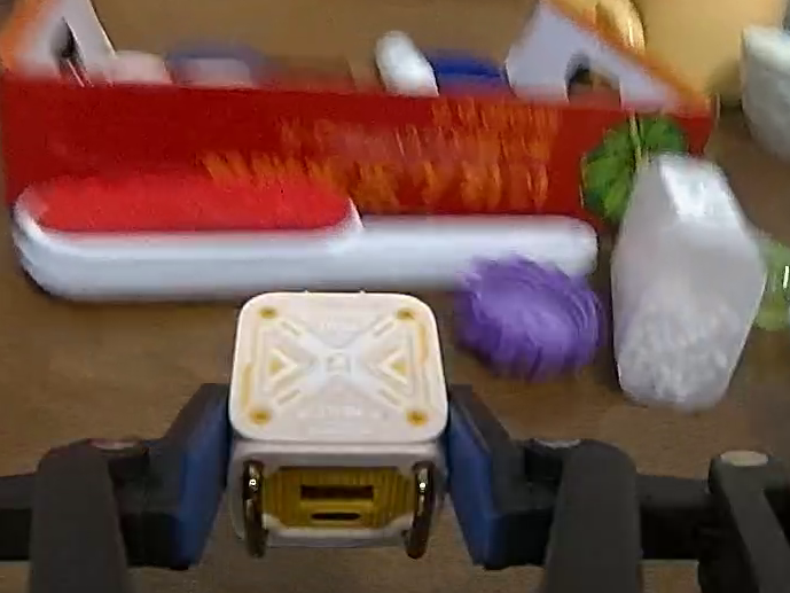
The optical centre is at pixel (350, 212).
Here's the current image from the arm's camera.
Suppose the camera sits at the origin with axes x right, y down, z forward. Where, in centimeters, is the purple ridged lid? (6.7, 4.4, 29.1)
